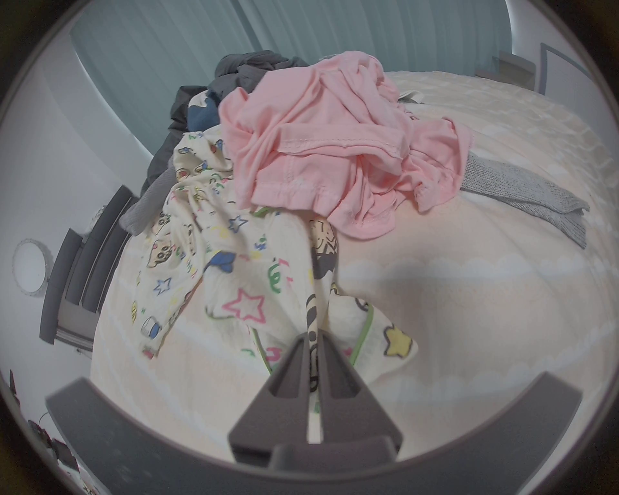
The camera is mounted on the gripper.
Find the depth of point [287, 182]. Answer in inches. 4.6 in
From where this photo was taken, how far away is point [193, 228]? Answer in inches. 6.8 in
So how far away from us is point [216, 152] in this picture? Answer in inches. 6.7 in
